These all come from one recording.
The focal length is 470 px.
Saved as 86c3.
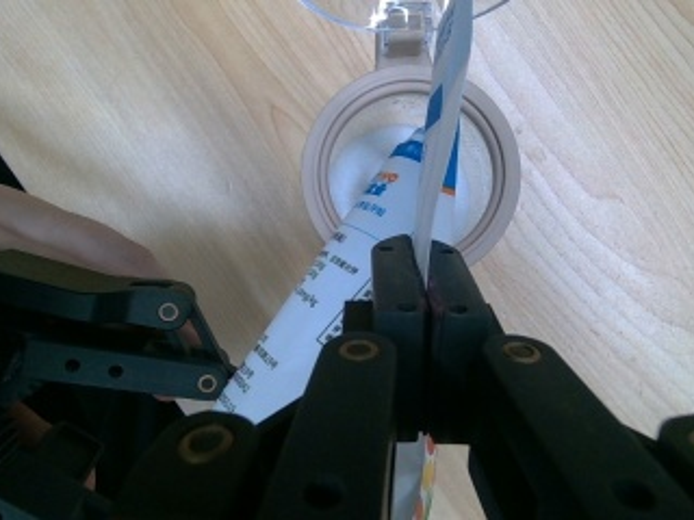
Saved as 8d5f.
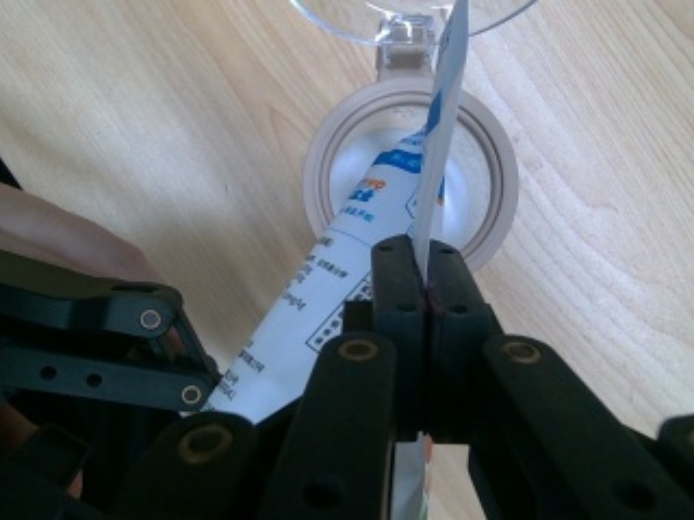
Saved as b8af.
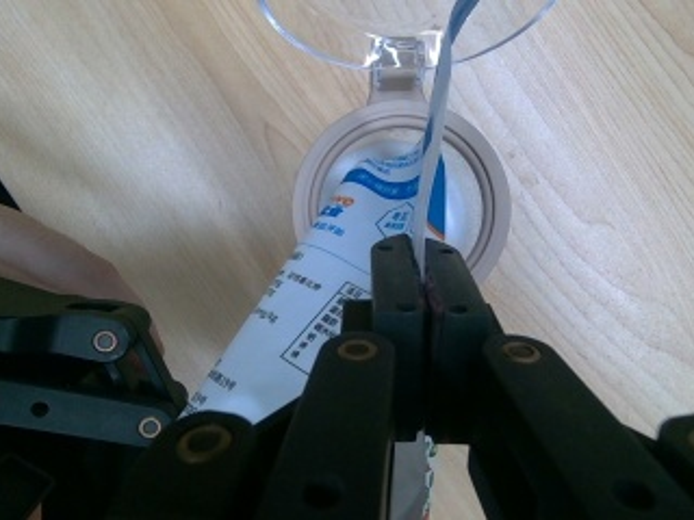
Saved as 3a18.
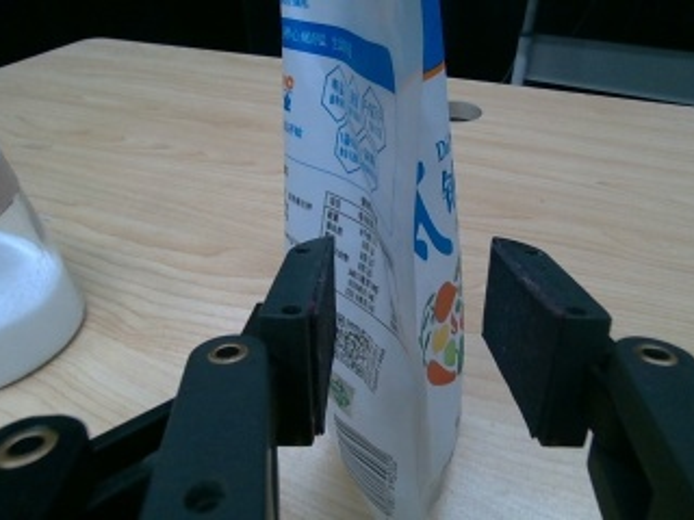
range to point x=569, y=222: 29 cm
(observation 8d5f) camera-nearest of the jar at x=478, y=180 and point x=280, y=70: the jar at x=478, y=180
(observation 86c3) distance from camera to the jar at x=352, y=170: 18 cm
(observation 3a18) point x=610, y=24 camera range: 132 cm
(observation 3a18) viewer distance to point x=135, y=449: 7 cm
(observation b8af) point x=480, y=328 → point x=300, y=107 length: 21 cm
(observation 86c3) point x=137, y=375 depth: 13 cm
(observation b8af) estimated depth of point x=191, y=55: 26 cm
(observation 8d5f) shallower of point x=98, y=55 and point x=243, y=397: point x=243, y=397
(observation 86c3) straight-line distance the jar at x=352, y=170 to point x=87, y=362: 10 cm
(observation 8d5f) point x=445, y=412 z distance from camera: 8 cm
